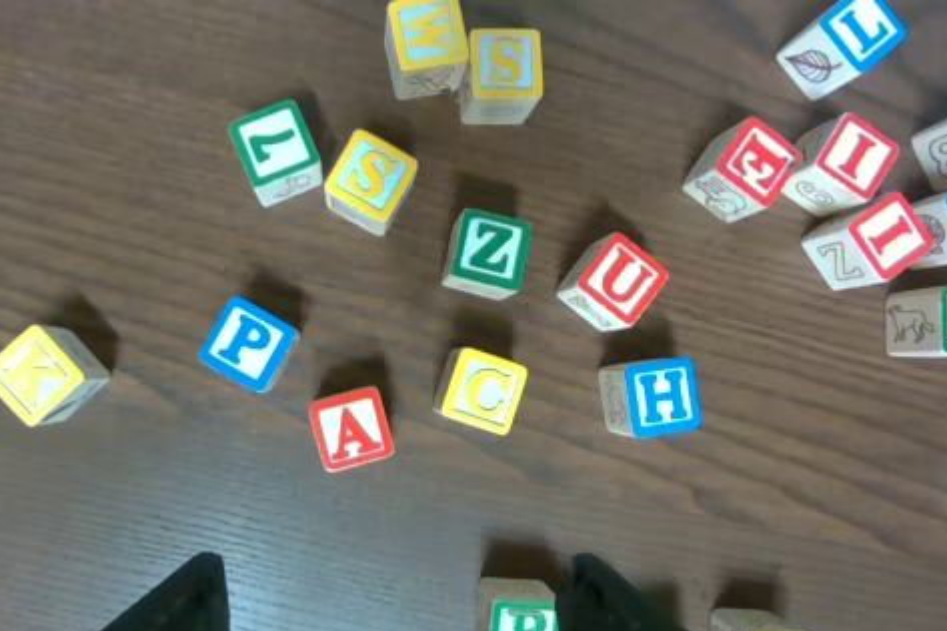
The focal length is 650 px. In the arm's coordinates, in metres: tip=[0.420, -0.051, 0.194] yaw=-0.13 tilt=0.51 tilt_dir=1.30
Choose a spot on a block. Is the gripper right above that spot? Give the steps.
Block: pixel (351, 425)
Where the gripper would land: (352, 465)
Gap right in the picture ≈ 0.000 m
Gap up in the picture ≈ 0.016 m
Picture right, in the arm's axes = (cos(yaw), sin(yaw)) = (cos(-0.13), sin(-0.13)) = (0.992, -0.130)
Picture up, in the arm's axes = (-sin(yaw), cos(yaw)) = (0.130, 0.992)
Move = gap right × picture right + gap up × picture up = 0.000 × (0.992, -0.130) + 0.016 × (0.130, 0.992) = (0.002, 0.016) m
Target = tip + move = (0.420, -0.051) + (0.002, 0.016) = (0.422, -0.035) m
Length of the move = √(0.002² + 0.016²) = 0.016 m
Lined up (within 0.02 m)? 0.016 < 0.02, so yes
